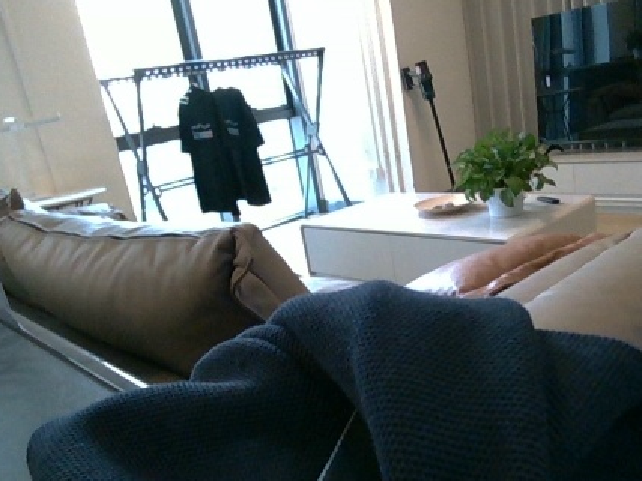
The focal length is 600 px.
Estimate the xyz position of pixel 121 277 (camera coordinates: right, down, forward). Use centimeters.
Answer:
(-24.8, 4.7, 75.8)

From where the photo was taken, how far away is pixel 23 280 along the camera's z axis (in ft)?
3.139

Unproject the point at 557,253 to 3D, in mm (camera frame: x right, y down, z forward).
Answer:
(452, 25, 1127)

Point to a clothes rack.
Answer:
(229, 63)

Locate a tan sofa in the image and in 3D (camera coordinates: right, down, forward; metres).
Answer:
[145, 284], at (-0.207, 0.054, 0.720)

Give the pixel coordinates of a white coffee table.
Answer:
(429, 232)

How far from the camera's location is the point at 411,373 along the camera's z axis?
0.073 metres

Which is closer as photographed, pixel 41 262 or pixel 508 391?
pixel 508 391

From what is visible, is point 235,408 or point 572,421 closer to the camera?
point 572,421

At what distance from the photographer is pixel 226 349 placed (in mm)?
109

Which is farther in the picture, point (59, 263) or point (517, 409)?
point (59, 263)

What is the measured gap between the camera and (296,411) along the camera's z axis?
9.5cm

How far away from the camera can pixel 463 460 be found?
0.065m

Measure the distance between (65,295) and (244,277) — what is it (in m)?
0.346

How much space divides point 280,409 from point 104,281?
2.425 feet

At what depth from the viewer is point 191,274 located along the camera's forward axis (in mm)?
668

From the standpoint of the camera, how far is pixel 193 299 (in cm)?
66.9

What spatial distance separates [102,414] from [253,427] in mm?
23

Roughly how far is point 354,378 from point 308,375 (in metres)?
0.022

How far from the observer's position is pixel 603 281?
0.783 meters
